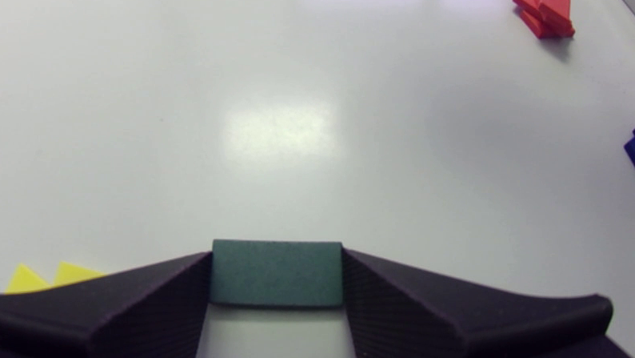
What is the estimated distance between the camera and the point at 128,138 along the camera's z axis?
5.34 inches

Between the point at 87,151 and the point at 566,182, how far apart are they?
0.213 meters

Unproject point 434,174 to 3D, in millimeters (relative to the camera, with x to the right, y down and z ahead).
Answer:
(46, -1, 136)

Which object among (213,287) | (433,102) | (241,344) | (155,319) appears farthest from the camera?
(433,102)

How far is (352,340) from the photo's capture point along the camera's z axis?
0.108m

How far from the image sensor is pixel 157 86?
149 mm

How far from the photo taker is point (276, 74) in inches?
6.07

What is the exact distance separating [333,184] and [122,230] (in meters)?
0.079

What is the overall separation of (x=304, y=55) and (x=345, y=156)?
2.19 inches

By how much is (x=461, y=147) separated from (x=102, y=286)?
0.446 ft

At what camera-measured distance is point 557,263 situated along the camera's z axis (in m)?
0.122

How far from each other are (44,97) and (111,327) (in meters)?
0.153

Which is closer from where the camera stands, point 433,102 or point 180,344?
point 180,344

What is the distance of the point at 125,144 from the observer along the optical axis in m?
0.134

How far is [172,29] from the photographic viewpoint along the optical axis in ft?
0.546

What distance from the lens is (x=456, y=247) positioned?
0.406ft

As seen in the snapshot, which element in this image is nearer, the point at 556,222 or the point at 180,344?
the point at 180,344

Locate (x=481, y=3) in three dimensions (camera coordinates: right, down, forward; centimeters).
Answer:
(10.7, -10.8, 19.4)

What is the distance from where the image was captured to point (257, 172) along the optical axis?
0.132 metres

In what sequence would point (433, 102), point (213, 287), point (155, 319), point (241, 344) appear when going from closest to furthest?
point (155, 319)
point (241, 344)
point (213, 287)
point (433, 102)

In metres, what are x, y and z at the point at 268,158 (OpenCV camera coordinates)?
(-0.018, -0.008, 0.135)

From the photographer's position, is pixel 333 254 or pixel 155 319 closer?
pixel 155 319

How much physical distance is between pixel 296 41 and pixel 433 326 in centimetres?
14.1
